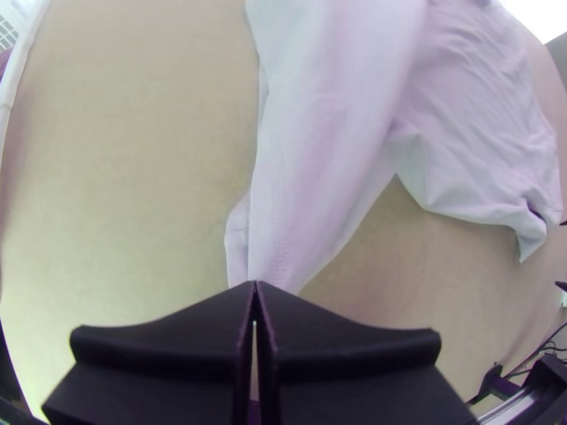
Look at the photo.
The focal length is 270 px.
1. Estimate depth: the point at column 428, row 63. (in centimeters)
About 24.5 centimeters
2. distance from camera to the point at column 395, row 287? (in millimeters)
About 221 millimeters
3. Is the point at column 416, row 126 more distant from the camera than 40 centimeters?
No
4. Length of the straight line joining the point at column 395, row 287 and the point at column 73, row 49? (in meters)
About 0.393 meters
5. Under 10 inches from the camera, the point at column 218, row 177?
Yes
